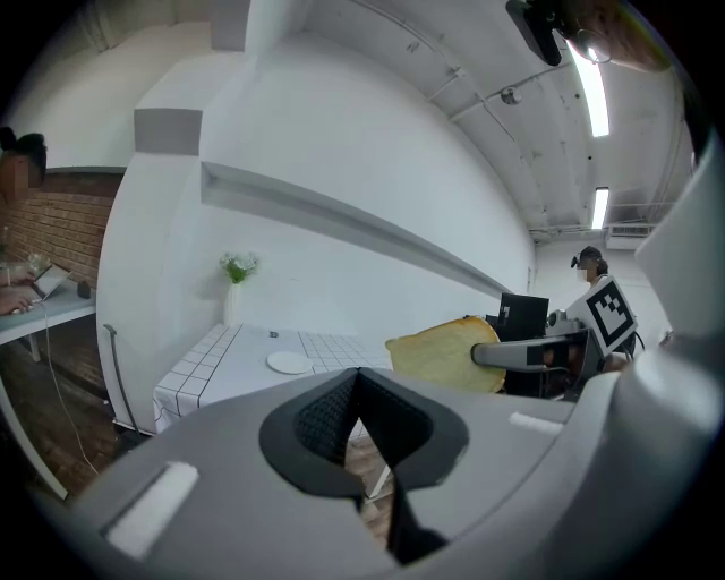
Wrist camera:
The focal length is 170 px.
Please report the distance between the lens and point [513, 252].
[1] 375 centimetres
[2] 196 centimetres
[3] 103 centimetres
[2]
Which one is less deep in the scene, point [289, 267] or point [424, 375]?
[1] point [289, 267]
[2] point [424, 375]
[2]
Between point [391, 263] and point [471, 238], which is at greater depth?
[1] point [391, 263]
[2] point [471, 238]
[2]
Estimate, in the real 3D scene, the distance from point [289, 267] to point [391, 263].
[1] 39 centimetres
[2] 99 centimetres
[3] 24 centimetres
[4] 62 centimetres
[4]
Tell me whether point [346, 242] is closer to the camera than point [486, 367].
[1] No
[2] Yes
[1]
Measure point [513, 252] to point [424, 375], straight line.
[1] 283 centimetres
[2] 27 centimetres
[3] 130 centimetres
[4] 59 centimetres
[1]
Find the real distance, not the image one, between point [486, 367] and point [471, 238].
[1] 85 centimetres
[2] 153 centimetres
[2]
